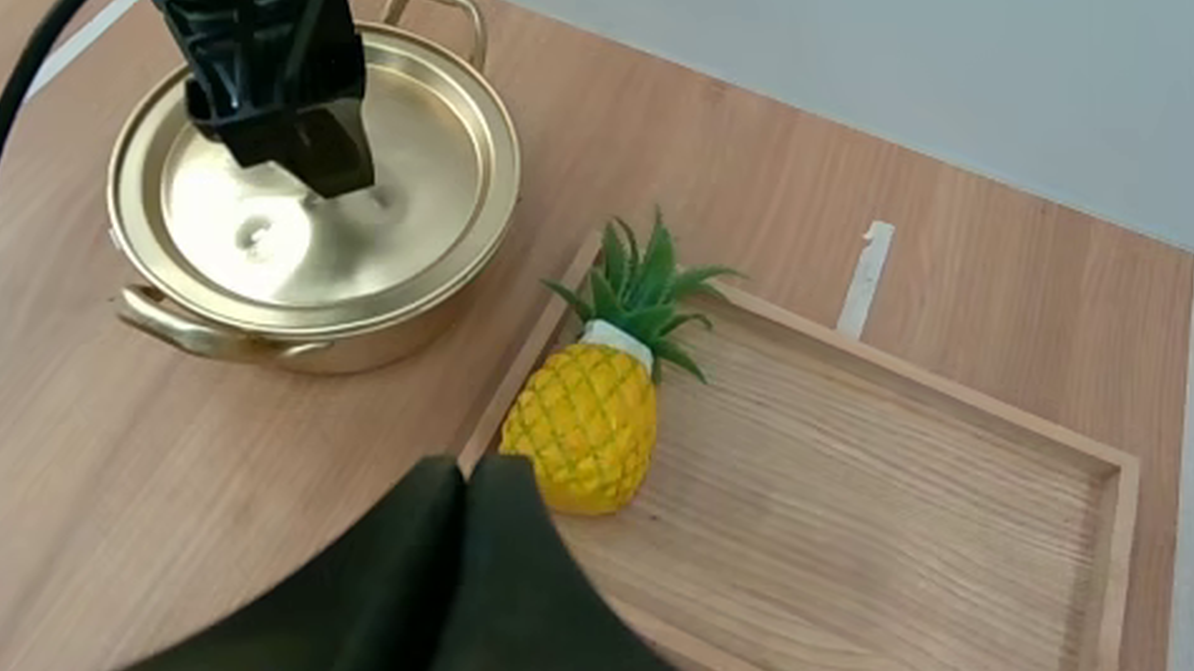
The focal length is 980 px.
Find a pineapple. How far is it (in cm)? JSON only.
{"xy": [584, 425], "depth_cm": 35.8}
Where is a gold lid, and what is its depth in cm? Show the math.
Pixel: (242, 247)
Endpoints: (118, 238), (516, 140)
Span in the image = √((516 − 118)² + (238 − 140)²) = 410 px
Actual span ≈ 16.6 cm
Distance = focal length × actual span ÷ span in the image = 980 × 16.6 ÷ 410 = 39.7 cm
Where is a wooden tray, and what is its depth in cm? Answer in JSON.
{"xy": [868, 549], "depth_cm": 39.6}
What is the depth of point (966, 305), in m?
0.478
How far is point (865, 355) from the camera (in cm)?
43.0
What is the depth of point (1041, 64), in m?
0.461
